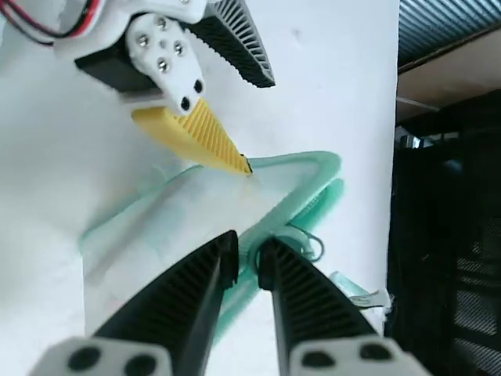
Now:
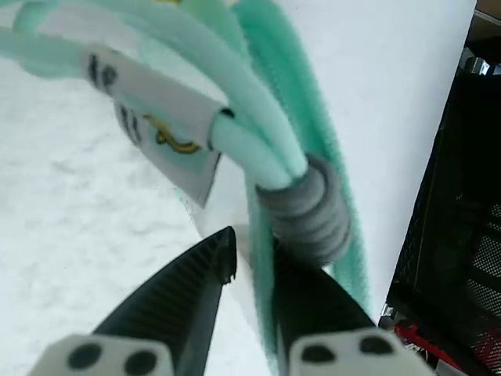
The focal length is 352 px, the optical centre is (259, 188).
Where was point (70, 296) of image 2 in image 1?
hidden
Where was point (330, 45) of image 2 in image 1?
[365, 94]
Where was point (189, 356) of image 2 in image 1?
on the gripper
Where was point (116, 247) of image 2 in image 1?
hidden
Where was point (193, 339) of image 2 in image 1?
on the gripper
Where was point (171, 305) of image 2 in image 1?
on the gripper
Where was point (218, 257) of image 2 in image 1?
on the gripper
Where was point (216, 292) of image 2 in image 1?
on the gripper
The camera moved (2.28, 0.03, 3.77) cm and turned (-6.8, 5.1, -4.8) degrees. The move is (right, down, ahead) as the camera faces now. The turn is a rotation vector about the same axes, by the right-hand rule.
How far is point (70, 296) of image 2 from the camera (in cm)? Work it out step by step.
Match in image 1: hidden, so can't triangulate
Estimated depth ≈ 28.2 cm
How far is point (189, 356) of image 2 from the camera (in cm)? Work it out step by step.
Match in image 1: it moves with the camera, so can't triangulate
Estimated depth ≈ 8.7 cm
